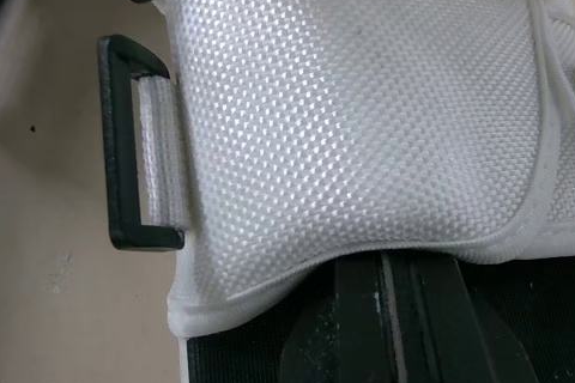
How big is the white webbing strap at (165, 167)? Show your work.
Actual size ~ 2.6 cm
Edges: (157, 77), (171, 225)
Size in pixels = sqrt((171 - 157)**2 + (225 - 77)**2) = 149 px
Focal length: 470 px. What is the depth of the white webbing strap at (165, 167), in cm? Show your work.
Distance = focal length * actual size / size in pixels = 470 * 2.6 / 149 = 8.2 cm
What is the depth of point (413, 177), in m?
0.07
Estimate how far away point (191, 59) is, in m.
0.08
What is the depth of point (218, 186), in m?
0.08
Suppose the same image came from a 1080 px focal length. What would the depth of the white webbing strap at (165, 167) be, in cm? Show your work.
Distance = focal length * actual size / size in pixels = 1080 * 2.6 / 149 = 18.8 cm
